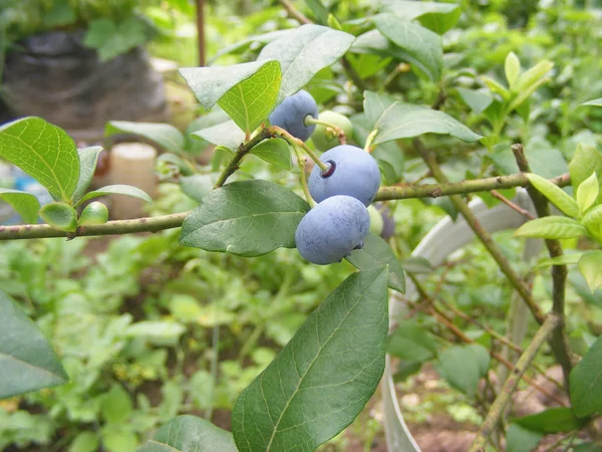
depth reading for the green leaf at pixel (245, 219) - 16 centimetres.
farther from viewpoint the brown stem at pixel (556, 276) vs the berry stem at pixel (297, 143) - The brown stem.
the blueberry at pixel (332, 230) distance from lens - 15 centimetres.
